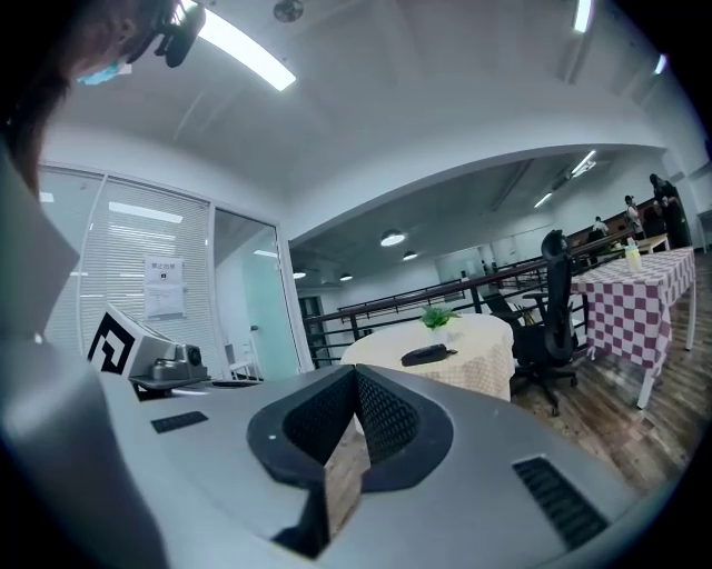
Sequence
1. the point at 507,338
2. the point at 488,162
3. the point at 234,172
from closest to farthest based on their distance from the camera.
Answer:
1. the point at 507,338
2. the point at 488,162
3. the point at 234,172

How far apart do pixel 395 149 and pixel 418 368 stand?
2274 mm

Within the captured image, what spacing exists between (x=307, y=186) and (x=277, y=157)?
81.3cm

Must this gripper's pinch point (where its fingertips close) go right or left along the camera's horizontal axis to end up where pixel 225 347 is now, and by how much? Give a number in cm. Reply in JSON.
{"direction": "left", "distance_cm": 121.1}

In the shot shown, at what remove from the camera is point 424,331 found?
3.462ft

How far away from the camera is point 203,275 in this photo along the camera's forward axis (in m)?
1.19

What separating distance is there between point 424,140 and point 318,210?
5.262 feet

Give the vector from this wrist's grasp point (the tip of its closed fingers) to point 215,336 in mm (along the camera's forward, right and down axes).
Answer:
(1062, -1204, 410)

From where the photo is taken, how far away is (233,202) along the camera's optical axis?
1.65 meters

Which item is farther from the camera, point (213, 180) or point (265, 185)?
point (265, 185)

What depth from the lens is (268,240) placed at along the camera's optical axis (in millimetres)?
2118

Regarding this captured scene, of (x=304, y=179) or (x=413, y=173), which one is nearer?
(x=413, y=173)

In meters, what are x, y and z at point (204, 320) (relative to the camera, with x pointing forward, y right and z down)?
(1.126, -1.287, 0.323)

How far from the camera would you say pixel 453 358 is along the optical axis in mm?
566

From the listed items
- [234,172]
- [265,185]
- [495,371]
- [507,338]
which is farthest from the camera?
[265,185]

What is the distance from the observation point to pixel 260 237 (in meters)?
2.03

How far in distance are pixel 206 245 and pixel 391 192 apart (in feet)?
6.47

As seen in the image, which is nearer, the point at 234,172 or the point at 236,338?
the point at 236,338

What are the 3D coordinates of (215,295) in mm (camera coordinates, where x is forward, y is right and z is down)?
(1254, -1261, 111)

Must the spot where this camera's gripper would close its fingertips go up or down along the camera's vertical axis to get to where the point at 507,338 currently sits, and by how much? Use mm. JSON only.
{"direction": "down", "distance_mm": 206}

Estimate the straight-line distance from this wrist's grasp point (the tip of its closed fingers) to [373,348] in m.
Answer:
0.97

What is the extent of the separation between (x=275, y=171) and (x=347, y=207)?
156.4cm

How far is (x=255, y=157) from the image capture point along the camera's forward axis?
204.2 cm

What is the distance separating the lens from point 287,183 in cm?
249.1

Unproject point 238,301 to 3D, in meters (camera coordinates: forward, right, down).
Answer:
(1.655, -1.307, 0.213)

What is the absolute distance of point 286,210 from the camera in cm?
239.7

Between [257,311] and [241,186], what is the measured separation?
66.31 inches
